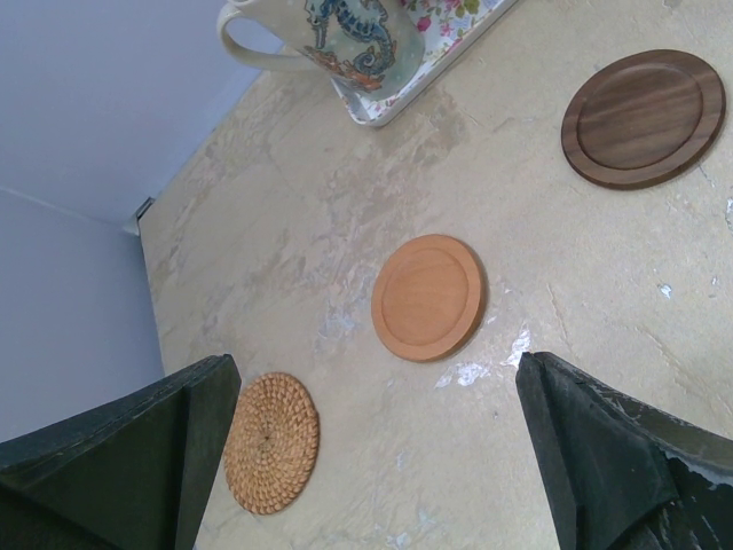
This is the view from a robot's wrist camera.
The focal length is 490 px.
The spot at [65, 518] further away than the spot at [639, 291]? No.
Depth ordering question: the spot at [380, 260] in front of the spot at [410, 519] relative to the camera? No.
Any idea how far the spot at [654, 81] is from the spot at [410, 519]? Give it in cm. Roughly 31 cm.
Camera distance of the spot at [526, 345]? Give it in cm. Roughly 29 cm.
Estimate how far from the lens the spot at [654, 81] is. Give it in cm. Roughly 28 cm.
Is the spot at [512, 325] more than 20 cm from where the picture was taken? Yes.
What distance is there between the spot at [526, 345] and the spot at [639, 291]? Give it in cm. Roughly 7 cm.
